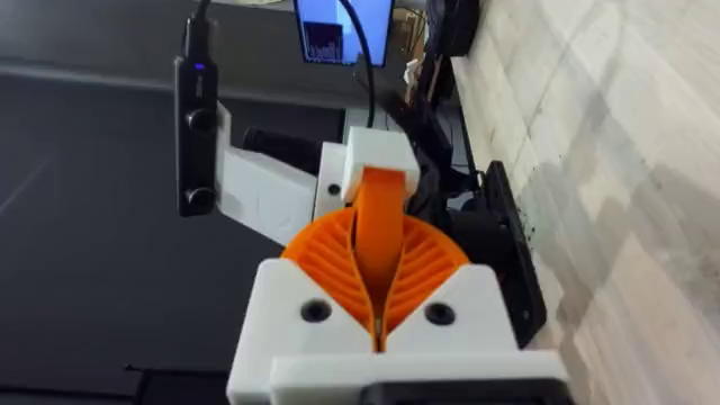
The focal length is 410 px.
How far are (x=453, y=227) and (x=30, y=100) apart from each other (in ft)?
13.31

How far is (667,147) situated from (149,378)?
200.5cm

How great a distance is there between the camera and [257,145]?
342 mm

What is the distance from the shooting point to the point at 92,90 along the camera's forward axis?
3.39 meters

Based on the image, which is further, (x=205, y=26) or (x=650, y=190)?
(x=205, y=26)

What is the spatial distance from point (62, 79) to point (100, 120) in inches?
27.08

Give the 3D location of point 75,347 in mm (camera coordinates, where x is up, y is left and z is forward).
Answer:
(-769, 1472, 2091)

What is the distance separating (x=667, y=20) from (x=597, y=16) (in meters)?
0.08

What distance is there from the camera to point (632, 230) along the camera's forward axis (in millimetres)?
253

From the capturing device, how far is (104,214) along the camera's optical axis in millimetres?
2631

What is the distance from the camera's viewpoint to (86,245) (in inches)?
97.44

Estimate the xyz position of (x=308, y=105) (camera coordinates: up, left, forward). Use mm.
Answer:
(780, 478, 3506)

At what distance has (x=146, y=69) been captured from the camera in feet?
10.91

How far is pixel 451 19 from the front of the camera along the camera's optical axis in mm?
618

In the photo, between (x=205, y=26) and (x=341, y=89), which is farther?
(x=341, y=89)

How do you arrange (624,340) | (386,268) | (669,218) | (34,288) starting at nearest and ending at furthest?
1. (386,268)
2. (669,218)
3. (624,340)
4. (34,288)

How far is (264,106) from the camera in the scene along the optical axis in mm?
3410

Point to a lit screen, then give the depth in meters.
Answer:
(343, 32), 1.667 meters
